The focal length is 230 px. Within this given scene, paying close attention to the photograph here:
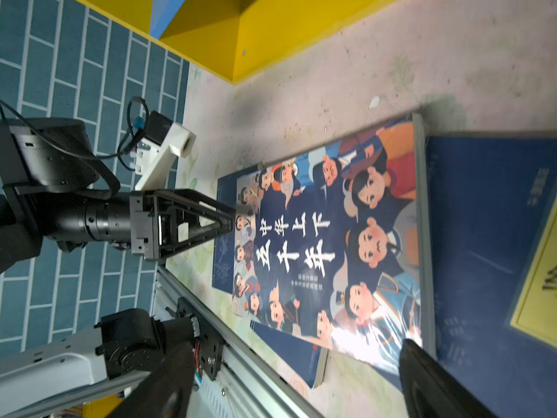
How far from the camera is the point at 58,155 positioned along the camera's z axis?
0.232 metres

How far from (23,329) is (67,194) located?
19.88 inches

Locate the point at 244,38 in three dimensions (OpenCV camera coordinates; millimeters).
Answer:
(-55, -270, 416)

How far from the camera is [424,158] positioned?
0.554 feet

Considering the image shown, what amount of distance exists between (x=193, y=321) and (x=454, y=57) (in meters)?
0.503

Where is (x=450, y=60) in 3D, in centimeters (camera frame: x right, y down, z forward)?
(13.5, -10.9, 18.2)

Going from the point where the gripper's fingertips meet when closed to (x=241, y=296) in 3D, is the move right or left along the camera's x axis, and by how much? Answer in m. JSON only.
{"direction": "left", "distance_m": 0.050}

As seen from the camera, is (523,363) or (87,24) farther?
(87,24)

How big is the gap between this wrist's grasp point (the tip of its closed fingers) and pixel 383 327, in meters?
0.102

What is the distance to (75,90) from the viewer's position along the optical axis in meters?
0.575

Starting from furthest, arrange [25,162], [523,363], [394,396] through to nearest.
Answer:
1. [25,162]
2. [394,396]
3. [523,363]

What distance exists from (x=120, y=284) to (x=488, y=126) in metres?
0.786

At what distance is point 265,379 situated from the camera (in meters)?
0.308

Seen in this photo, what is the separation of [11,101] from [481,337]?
80.7 cm

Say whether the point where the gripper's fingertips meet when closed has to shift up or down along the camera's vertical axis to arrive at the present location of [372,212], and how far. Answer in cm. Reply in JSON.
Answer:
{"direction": "up", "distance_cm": 5.1}

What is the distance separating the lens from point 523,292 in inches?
4.99

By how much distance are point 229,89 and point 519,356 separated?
51.3 centimetres

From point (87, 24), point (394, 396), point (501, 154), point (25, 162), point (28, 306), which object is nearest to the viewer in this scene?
point (501, 154)

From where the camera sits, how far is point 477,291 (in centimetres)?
14.3

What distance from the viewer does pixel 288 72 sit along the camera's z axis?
0.337 metres

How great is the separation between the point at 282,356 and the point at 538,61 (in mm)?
320

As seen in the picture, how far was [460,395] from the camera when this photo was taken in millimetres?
61

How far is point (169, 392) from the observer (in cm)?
7.5

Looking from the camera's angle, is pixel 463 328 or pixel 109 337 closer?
pixel 463 328

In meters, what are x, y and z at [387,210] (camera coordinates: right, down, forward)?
(0.081, 0.001, 0.170)

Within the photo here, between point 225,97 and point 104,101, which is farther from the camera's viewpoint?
point 104,101

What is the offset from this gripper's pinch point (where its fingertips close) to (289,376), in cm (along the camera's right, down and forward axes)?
(1.0, 13.5, 18.6)
